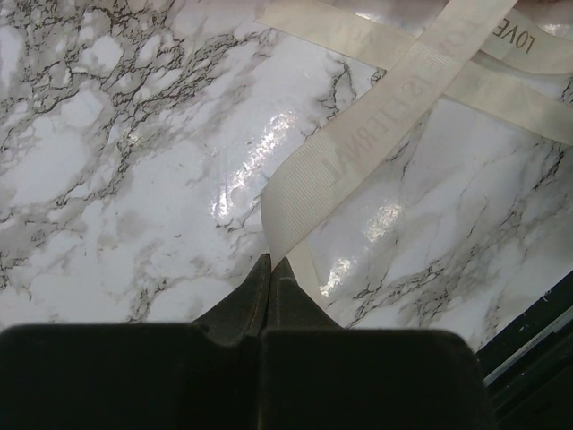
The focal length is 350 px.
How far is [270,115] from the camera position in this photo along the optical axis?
9.74 inches

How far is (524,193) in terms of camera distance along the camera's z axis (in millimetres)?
247

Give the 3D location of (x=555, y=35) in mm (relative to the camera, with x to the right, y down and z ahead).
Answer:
(172, -119, 224)

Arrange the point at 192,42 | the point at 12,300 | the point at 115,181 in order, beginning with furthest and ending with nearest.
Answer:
the point at 12,300 > the point at 115,181 > the point at 192,42

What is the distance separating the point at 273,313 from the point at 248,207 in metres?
0.18

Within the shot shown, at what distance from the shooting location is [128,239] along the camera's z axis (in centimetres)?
27.5

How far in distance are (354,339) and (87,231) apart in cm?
29.4

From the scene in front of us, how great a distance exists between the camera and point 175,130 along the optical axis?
0.25 meters

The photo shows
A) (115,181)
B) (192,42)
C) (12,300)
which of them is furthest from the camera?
(12,300)

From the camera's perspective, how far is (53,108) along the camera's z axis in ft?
0.84

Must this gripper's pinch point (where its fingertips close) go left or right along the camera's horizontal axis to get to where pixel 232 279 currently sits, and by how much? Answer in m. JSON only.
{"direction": "left", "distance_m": 0.038}

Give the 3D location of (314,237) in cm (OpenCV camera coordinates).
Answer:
(1.9, 1.4, 26.4)

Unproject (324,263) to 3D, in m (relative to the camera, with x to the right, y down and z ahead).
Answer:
(0.027, 0.034, 0.269)

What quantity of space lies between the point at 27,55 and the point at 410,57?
0.27 m

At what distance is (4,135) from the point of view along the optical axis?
264 millimetres

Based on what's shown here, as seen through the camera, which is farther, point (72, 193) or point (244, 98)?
point (72, 193)

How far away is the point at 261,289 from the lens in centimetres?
10.4

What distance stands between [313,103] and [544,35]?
0.506 ft

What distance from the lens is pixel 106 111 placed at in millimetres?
255

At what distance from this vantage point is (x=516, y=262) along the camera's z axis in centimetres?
25.8

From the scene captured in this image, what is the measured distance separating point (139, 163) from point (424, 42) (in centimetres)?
21.8

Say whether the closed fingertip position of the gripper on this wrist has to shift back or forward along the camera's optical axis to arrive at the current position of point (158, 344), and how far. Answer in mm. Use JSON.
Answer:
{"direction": "back", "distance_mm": 116}

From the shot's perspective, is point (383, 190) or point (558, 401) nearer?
point (383, 190)

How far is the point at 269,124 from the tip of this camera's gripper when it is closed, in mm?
132

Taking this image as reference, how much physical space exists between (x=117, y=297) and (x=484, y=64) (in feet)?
1.06

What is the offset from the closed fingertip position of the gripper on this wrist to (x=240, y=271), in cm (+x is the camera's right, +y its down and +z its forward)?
(-3.2, 2.2, 12.6)

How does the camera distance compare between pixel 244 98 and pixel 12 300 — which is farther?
pixel 12 300
